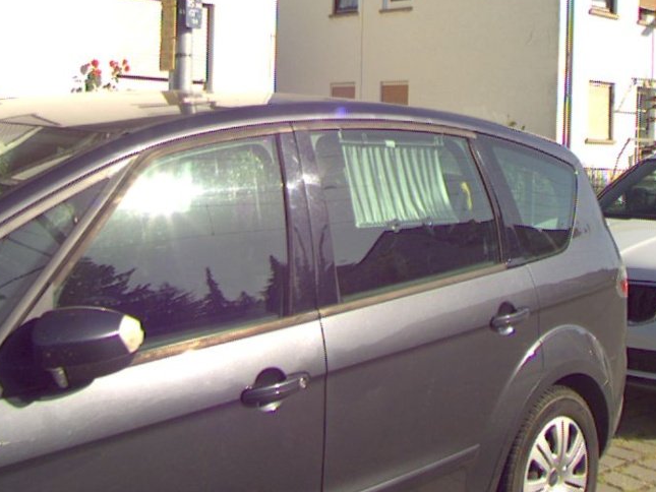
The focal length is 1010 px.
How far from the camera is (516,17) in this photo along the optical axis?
2213 cm

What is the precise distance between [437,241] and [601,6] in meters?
20.0

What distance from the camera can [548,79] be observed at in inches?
854

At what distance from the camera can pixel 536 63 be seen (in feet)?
71.8

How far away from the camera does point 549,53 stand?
21665 mm

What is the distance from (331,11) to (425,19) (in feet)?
9.79

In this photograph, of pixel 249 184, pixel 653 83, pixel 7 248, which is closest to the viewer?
pixel 249 184

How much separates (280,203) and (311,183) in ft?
0.34

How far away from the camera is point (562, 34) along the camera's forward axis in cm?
2144

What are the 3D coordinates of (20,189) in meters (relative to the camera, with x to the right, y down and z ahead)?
(-0.70, -0.12, 2.25)

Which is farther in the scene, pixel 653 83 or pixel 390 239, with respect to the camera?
pixel 653 83

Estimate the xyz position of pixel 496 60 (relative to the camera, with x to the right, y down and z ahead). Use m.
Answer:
(3.70, -3.97, 22.53)

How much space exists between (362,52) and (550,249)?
2183 cm

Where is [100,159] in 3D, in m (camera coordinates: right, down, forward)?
(-0.55, -0.20, 2.37)

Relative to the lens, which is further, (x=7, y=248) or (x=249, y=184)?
(x=7, y=248)

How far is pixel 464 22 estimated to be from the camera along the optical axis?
907 inches

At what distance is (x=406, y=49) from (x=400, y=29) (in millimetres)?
504

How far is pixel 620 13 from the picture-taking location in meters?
23.1

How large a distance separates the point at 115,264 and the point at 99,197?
194 cm

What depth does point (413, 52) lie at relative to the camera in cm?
2406

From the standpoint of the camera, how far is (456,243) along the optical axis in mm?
3744

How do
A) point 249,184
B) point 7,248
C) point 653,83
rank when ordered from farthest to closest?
point 653,83, point 7,248, point 249,184
